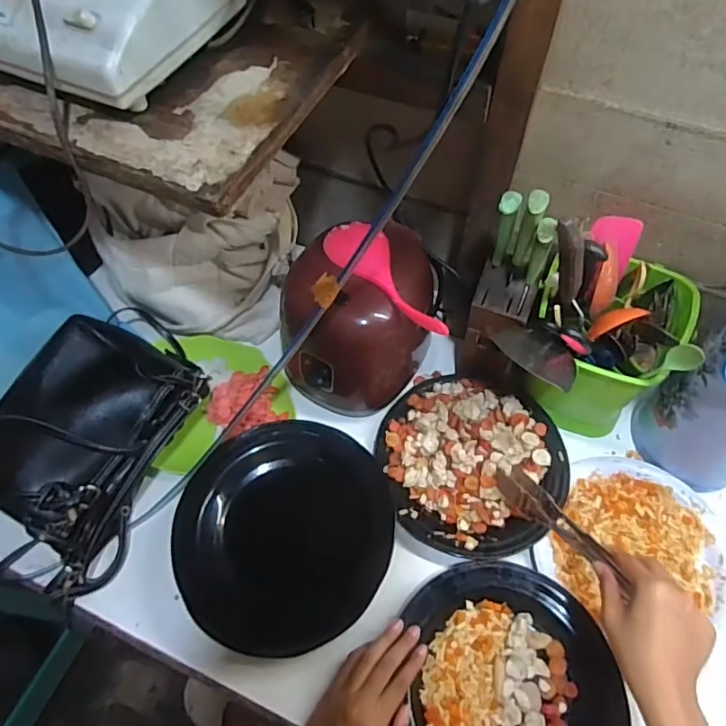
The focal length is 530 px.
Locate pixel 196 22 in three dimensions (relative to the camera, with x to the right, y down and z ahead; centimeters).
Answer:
(-13.3, -27.4, 41.6)

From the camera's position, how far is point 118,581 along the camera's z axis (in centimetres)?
59.3

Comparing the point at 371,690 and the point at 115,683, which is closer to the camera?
the point at 371,690

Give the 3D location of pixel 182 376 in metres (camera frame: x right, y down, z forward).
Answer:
(-0.202, 0.014, 0.605)

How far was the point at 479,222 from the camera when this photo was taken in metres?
0.583

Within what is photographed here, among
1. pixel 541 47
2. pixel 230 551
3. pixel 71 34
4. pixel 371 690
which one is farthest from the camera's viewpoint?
pixel 230 551

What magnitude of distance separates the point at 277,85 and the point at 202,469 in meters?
0.399

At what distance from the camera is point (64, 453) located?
1.940 ft

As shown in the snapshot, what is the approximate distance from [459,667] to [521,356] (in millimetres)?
320

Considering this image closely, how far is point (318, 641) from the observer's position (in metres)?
0.536

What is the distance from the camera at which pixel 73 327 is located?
2.031 ft

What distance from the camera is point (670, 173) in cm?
51.2

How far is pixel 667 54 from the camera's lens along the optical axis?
435 mm

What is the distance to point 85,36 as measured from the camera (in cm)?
36.8

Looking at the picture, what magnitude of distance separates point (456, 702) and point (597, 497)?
0.269 metres

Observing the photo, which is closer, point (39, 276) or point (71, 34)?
point (71, 34)

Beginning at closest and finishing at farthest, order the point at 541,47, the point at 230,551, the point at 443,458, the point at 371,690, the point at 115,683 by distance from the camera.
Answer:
the point at 541,47 → the point at 371,690 → the point at 230,551 → the point at 443,458 → the point at 115,683

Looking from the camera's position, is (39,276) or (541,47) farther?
(39,276)

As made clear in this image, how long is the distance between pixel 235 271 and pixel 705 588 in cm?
67.0

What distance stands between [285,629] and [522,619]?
0.238 m

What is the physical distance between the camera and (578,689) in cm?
52.1

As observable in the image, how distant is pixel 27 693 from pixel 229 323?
927 millimetres

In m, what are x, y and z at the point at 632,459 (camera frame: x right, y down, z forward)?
(0.334, 0.117, 0.650)
